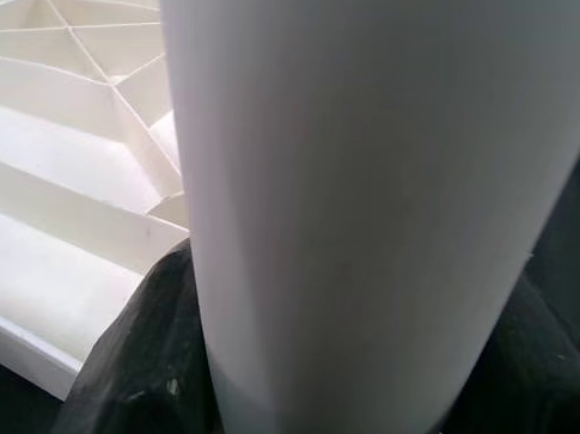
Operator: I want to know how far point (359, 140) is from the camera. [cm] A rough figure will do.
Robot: 5 cm
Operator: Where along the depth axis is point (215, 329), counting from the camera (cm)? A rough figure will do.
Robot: 6 cm
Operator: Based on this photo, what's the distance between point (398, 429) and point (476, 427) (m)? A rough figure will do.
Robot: 0.01 m
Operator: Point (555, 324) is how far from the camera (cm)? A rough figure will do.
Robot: 6 cm
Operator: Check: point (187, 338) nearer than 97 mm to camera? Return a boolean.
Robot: True
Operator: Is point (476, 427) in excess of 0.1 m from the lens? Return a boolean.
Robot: False
